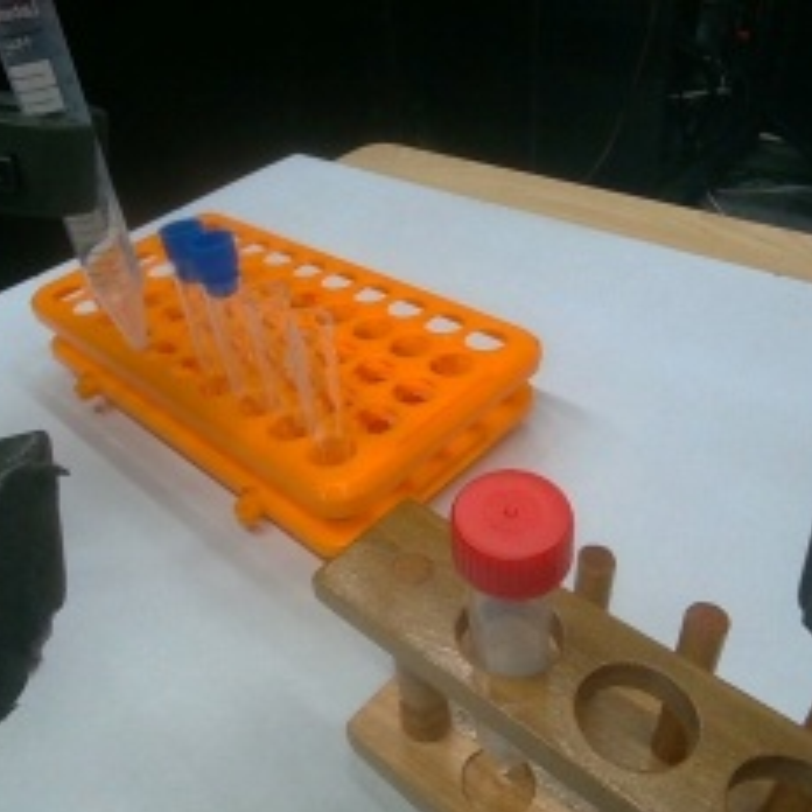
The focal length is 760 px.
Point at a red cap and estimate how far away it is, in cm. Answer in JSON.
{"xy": [509, 509], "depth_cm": 12.9}
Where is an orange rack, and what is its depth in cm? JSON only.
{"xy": [432, 365], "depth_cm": 31.2}
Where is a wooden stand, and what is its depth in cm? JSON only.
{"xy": [666, 785], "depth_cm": 13.5}
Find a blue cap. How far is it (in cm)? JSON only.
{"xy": [211, 250], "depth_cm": 25.5}
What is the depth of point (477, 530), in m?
0.127
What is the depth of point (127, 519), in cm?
33.0
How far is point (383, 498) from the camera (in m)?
0.274
